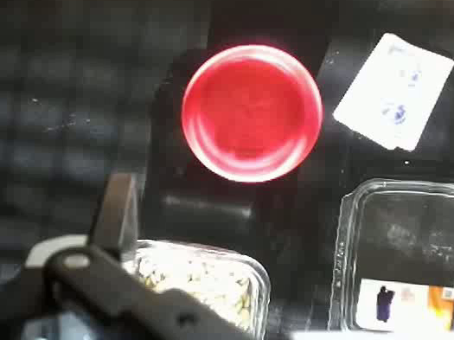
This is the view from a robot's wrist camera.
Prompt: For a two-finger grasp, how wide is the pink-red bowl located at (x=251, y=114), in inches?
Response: 5.0 in

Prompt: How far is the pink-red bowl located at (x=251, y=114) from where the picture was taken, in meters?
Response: 0.599 m

